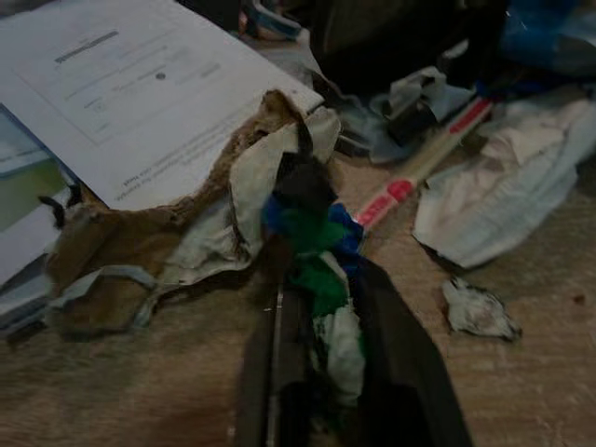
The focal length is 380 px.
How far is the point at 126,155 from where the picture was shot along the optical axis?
0.143 m

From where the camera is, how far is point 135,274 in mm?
115

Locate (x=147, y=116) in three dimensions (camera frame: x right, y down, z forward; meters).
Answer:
(-0.062, -0.043, 0.157)

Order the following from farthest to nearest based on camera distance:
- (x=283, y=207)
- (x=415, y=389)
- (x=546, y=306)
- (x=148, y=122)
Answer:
(x=148, y=122) → (x=546, y=306) → (x=283, y=207) → (x=415, y=389)

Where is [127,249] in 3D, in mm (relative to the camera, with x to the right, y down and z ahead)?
(-53, 9, 116)

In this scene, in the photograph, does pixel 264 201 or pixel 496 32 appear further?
pixel 496 32

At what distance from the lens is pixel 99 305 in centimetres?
11.4

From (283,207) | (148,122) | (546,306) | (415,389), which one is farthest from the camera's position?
(148,122)

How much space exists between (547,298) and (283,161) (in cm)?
9.2

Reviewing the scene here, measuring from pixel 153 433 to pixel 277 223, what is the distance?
64 mm

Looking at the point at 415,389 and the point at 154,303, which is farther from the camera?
the point at 154,303

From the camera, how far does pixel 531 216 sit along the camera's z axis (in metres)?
0.133

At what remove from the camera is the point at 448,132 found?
0.170 meters

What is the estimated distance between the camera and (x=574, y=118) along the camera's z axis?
0.487 feet

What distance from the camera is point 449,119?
17.8 centimetres

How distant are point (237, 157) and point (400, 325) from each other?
6.9 centimetres

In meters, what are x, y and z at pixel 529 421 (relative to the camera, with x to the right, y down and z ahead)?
(0.058, 0.050, 0.093)

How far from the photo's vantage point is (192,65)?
0.181 m

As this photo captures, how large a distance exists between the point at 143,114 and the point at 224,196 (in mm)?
67

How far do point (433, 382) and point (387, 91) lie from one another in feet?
0.503

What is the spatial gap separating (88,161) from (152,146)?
0.024 metres

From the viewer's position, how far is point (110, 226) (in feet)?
0.362
